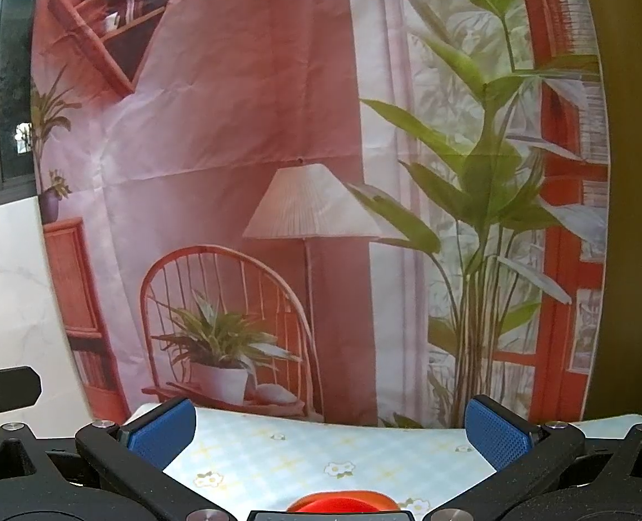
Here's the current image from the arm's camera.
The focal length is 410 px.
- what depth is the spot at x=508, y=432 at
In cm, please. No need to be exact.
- 10 centimetres
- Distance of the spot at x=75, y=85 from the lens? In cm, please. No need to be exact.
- 77 centimetres
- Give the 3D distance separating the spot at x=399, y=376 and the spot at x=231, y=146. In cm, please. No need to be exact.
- 49 centimetres
